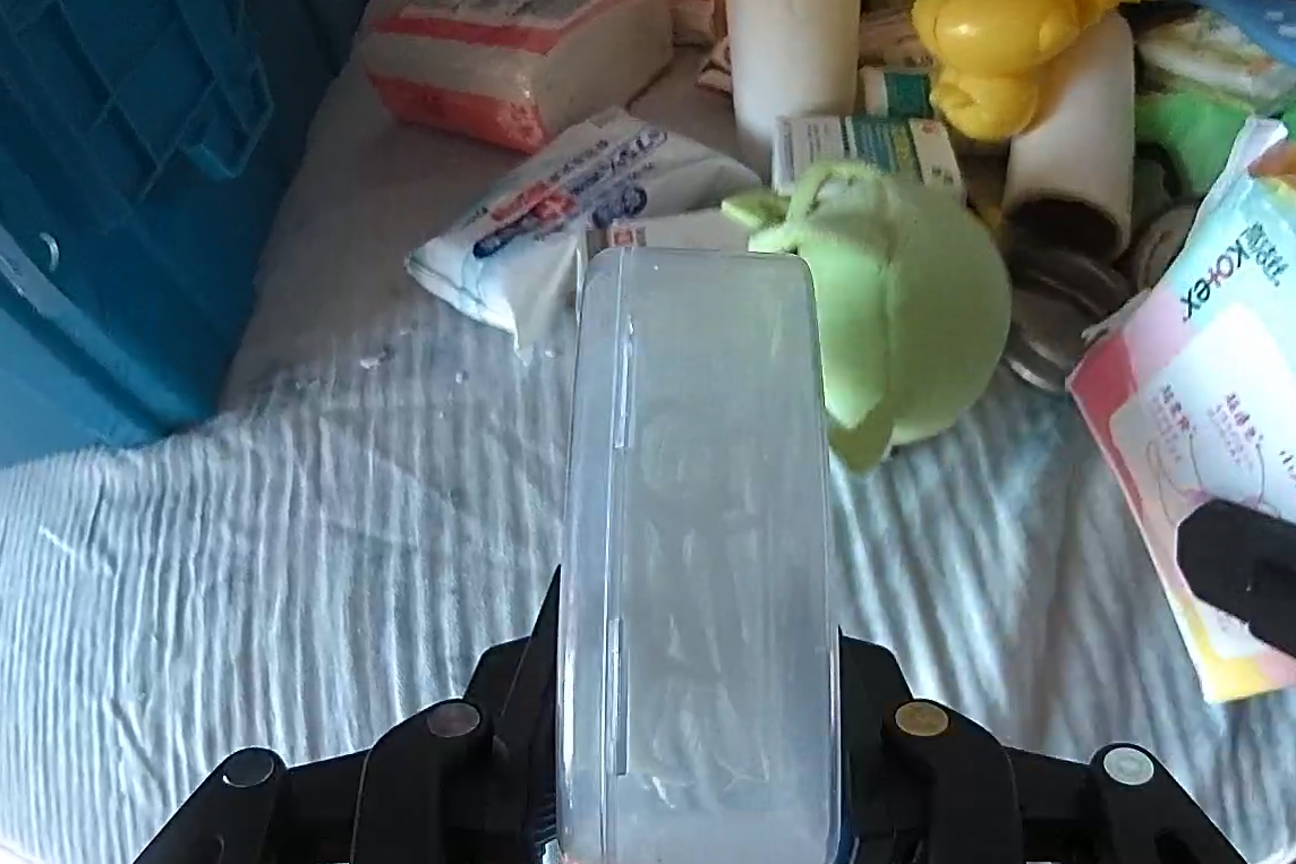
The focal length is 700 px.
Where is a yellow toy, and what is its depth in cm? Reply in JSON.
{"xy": [1004, 45], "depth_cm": 17.0}
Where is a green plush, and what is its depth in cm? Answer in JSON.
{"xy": [902, 323], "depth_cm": 14.2}
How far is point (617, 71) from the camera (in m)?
0.264
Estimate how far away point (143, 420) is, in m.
0.205
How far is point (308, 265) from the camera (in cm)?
25.9
